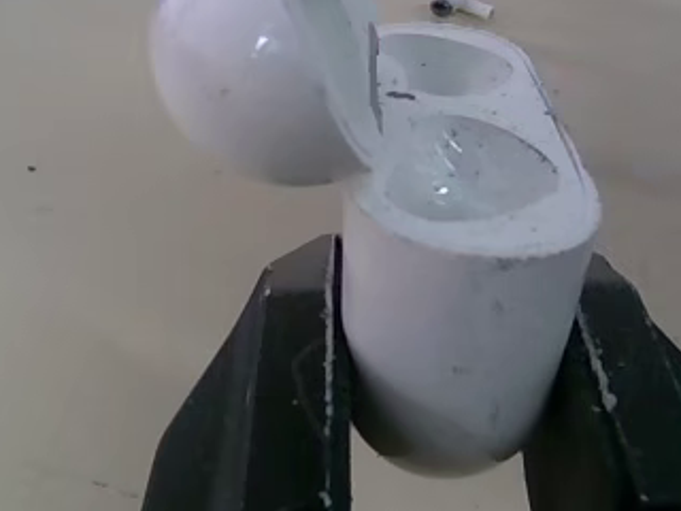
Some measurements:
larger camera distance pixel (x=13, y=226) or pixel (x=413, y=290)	pixel (x=13, y=226)
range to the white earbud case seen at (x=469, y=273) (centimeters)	6
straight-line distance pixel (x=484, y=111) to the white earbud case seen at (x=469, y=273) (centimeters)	2
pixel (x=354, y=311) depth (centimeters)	7
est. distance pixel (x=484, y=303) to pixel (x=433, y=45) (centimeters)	4
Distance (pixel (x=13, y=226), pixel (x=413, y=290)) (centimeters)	18
